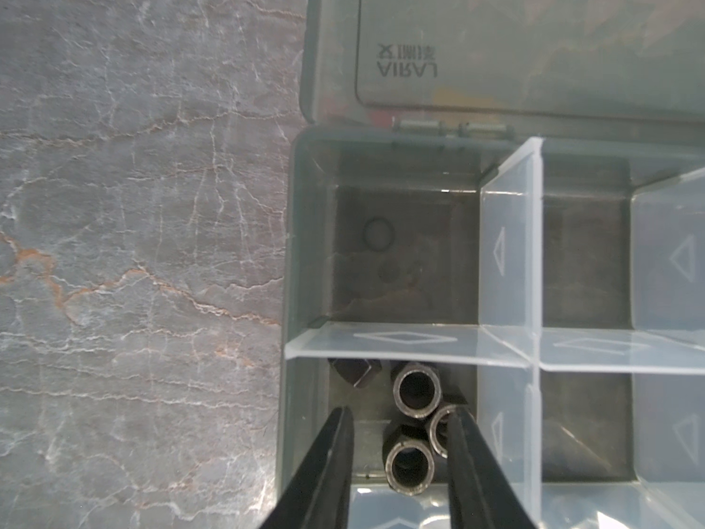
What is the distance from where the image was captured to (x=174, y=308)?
0.523 ft

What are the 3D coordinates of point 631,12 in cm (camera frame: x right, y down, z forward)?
(13.9, -11.7, 13.3)

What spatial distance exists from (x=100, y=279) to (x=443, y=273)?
15.7 cm

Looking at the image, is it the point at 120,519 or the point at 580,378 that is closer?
the point at 580,378

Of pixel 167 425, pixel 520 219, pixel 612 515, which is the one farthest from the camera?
pixel 167 425

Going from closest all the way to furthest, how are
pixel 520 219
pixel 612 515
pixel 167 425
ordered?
pixel 520 219, pixel 612 515, pixel 167 425

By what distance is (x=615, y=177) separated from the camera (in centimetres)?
12.0

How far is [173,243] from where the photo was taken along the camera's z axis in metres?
0.160

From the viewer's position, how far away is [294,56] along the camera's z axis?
0.156 metres

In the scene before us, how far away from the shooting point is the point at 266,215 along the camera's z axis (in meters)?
0.156

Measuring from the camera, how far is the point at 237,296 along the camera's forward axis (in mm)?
157

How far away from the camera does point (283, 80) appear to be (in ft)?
0.514

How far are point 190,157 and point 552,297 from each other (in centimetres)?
18.1

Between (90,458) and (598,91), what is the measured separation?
0.283 m

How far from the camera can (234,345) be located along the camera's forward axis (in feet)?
0.513

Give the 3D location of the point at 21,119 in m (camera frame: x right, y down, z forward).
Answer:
(-0.152, -0.064, 0.169)

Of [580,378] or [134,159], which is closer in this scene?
[580,378]

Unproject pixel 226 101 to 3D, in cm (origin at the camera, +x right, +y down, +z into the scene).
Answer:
(-5.9, -7.4, 15.9)

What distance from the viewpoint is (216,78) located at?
0.160m

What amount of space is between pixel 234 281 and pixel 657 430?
0.636 ft

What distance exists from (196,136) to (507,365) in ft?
0.532

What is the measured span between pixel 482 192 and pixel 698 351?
9.4cm

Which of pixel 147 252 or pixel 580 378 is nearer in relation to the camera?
pixel 580 378
